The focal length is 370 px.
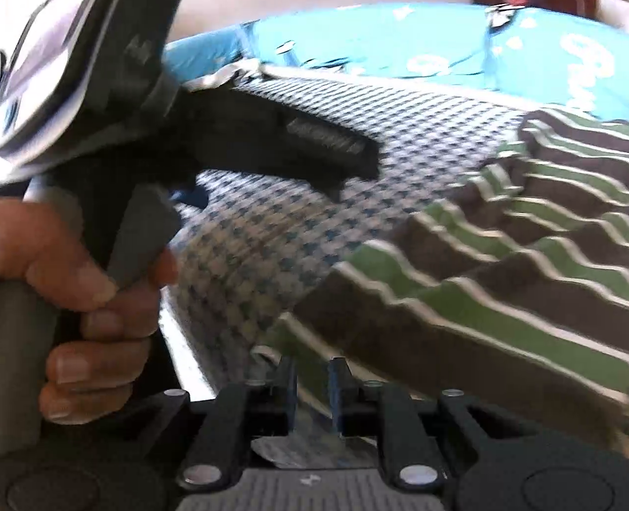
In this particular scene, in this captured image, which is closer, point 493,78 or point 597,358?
point 597,358

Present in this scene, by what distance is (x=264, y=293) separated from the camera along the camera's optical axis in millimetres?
252

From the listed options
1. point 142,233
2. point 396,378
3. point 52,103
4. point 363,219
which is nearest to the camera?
point 52,103

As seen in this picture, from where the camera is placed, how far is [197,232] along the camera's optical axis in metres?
0.332

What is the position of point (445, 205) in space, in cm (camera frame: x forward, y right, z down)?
(26.9, 10.0, -3.9)

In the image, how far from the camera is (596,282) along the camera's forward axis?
0.182 meters

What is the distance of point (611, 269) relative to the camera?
0.611 ft

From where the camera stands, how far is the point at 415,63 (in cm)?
61.2

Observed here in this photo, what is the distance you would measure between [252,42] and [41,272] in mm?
1027

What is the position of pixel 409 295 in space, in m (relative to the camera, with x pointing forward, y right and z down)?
(0.204, 0.054, 0.022)

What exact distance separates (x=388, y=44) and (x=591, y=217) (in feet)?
1.821

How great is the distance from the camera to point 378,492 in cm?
5.0

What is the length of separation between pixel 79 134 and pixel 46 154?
14 mm

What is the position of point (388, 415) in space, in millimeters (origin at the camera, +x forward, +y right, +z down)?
(77, 17, 36)

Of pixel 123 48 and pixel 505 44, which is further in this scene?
pixel 505 44

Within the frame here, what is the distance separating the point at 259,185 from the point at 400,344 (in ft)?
0.818

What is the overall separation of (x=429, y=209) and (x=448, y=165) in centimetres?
12.5

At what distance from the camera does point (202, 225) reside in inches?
13.26

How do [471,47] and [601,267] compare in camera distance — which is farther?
[471,47]

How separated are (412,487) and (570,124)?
1.561 feet

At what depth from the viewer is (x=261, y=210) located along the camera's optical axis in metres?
0.334

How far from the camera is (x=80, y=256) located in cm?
9.6

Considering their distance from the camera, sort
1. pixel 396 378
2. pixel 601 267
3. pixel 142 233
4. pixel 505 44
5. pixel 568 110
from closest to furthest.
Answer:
pixel 142 233 → pixel 396 378 → pixel 601 267 → pixel 568 110 → pixel 505 44
